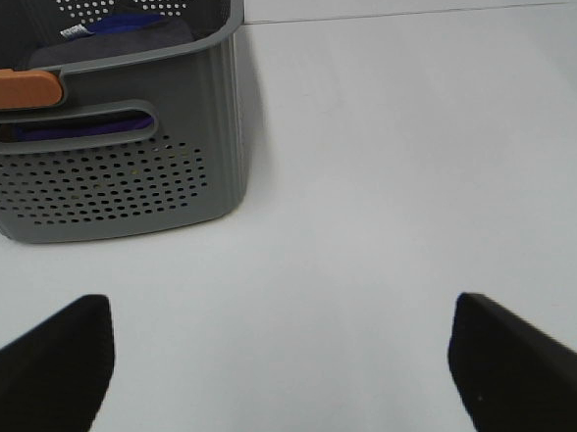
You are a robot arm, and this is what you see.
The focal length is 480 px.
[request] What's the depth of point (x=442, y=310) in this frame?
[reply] The depth is 38.5 cm.
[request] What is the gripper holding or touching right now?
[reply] The gripper isn't holding anything.
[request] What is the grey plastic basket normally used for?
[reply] It is used for storing or carrying things, such as laundry.
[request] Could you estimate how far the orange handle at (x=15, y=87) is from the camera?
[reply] 28.0 cm, roughly.
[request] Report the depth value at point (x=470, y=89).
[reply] Around 55.0 cm.
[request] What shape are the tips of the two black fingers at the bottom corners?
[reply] Rounded
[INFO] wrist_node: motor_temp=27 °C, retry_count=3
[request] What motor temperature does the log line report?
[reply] 27 °C
